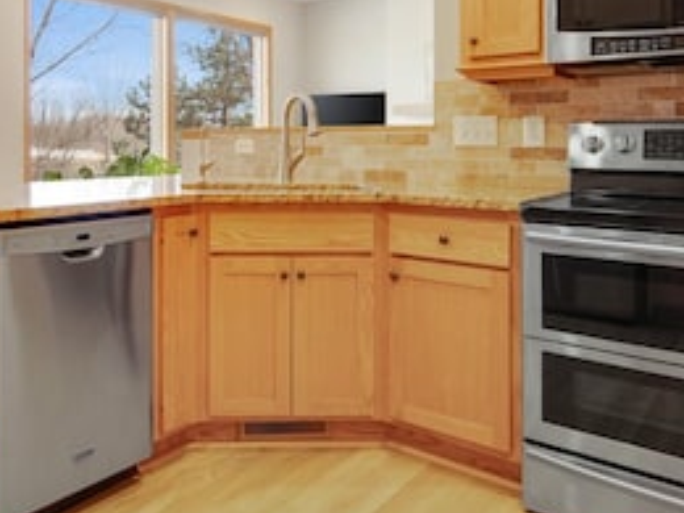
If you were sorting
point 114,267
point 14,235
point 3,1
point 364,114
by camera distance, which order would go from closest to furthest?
point 14,235 → point 114,267 → point 364,114 → point 3,1

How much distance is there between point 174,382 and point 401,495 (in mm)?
775

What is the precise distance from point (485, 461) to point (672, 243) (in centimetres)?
95

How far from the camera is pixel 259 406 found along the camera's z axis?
2.59 metres

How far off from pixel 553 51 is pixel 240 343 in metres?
1.39

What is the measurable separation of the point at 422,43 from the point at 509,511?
4897mm

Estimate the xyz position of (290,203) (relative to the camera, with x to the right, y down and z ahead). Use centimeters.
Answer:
(-19, -19, 247)

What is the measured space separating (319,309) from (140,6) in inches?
189

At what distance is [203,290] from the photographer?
248 cm

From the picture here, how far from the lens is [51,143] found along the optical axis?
19.0 feet

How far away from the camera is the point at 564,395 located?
89.7 inches

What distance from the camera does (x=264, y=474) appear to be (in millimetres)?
2453

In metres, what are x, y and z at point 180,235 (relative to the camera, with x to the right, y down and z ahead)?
(-0.56, -0.07, 2.38)

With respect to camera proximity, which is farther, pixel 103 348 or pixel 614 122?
pixel 614 122

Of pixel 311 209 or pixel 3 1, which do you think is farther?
pixel 3 1

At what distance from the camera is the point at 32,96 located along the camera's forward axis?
215 inches

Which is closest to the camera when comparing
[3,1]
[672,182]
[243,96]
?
[672,182]

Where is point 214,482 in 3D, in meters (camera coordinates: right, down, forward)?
(-0.43, 0.71, 2.37)

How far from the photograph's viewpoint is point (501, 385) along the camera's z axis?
2.43 metres

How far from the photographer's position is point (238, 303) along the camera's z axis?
252 centimetres

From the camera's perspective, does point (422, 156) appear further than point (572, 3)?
Yes

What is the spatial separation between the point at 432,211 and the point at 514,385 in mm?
567

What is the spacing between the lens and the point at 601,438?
7.38 ft
